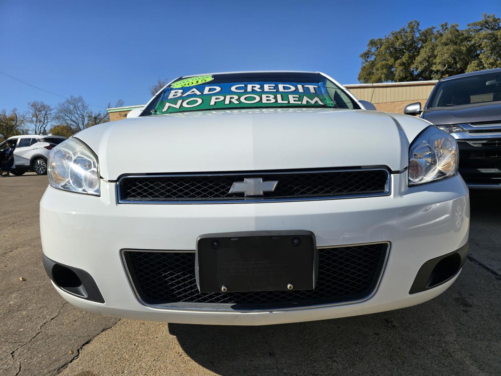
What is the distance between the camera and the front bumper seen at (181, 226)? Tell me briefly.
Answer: It's about 1.46m away.
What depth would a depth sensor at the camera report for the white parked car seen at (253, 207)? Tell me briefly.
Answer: 1.47m from the camera.
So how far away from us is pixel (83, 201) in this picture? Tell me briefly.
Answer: It's 1.56m away.
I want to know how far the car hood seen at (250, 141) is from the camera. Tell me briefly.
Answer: 1.55m.
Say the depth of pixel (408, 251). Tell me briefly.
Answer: It's about 1.51m away.
